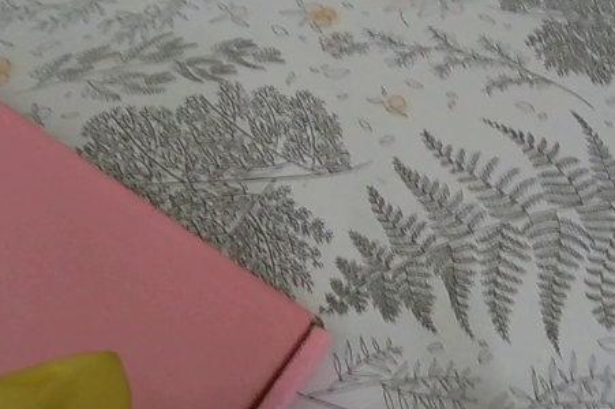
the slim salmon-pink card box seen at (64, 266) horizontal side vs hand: left
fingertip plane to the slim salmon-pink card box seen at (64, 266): 0.061 m
